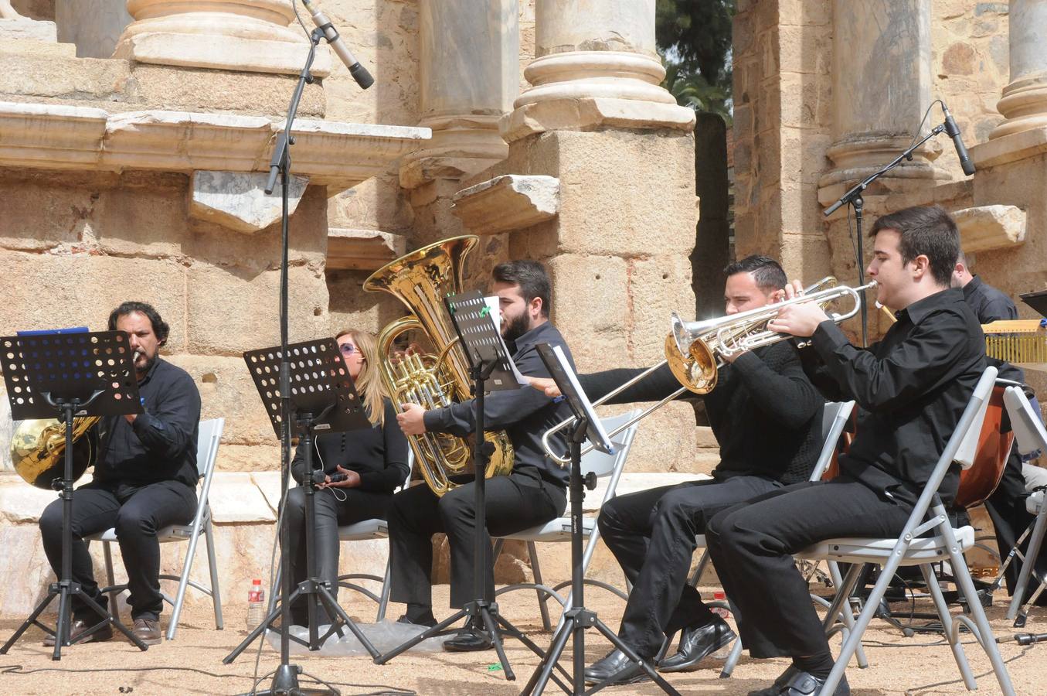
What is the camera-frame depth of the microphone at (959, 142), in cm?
718.4
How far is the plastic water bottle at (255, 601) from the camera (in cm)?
552.7
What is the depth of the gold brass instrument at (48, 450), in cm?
546.9
